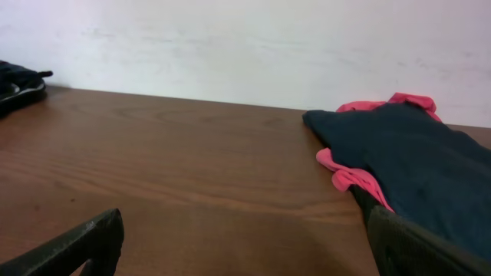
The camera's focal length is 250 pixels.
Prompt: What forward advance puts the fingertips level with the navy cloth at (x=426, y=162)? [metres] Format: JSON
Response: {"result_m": 0.240}

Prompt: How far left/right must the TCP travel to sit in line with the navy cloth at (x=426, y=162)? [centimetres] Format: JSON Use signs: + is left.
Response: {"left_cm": -26.5}

